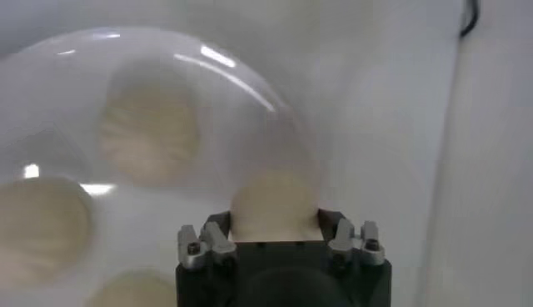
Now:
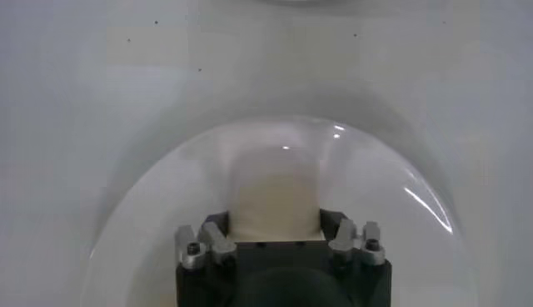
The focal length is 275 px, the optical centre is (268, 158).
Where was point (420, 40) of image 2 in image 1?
[324, 17]
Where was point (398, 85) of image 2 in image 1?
[295, 50]
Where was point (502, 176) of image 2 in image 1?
[360, 148]
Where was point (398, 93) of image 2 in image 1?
[293, 57]
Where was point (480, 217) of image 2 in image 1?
[334, 176]
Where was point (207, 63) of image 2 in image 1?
out of view
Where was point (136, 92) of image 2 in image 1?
out of view
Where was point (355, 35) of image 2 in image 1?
out of view
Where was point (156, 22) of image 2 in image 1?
out of view
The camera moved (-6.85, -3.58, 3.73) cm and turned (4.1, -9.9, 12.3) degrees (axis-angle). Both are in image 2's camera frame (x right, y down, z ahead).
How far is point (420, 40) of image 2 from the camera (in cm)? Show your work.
Match in image 1: (324, 17)
Lens distortion: small
Without the rotation = (324, 17) rotated by (-4.1, 9.9, -12.3) degrees = (342, 22)
Shift in x = 342 - 420 = -78 px
Pixels from centre = 342 - 268 = 74 px
Depth = (focal length * move right - pixels from centre * move ahead) / shift = (275 * (-6.85) - 74 * 3.73) / (-78) = (-1883.75 - 276.02) / (-78) = -2159.77 / (-78) = 27.7 cm
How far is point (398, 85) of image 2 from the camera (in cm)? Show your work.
Match in image 1: (295, 50)
Lens distortion: small
Without the rotation = (295, 50) rotated by (-4.1, 9.9, -12.3) degrees = (321, 61)
Shift in x = 321 - 398 = -77 px
Pixels from centre = 321 - 268 = 53 px
Depth = (focal length * move right - pixels from centre * move ahead) / shift = (275 * (-6.85) - 53 * 3.73) / (-77) = (-1883.75 - 197.69) / (-77) = -2081.44 / (-77) = 27.0 cm
